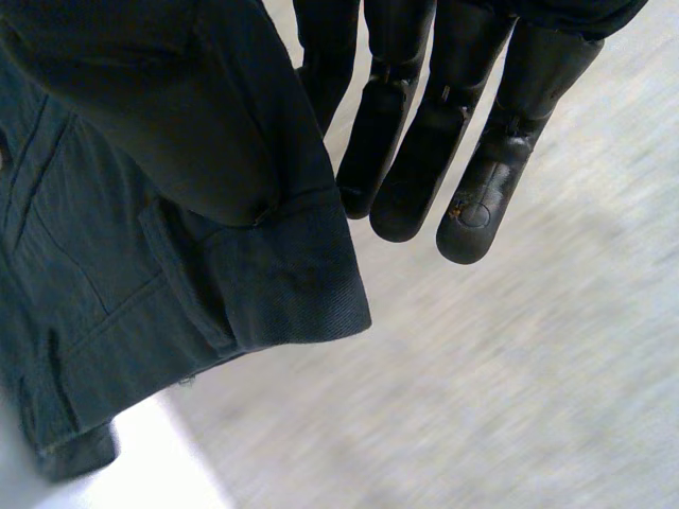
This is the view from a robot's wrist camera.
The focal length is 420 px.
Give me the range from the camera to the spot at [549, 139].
I'd say 0.522 meters.
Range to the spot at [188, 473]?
It's 0.477 meters away.
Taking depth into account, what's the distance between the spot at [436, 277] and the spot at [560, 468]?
Somewhere around 0.250 meters.
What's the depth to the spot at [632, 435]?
I'd say 0.457 meters.
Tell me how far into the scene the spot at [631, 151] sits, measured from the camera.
It's about 0.505 meters away.
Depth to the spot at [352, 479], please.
0.487 meters, roughly.
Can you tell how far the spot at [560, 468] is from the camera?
Roughly 0.460 meters.
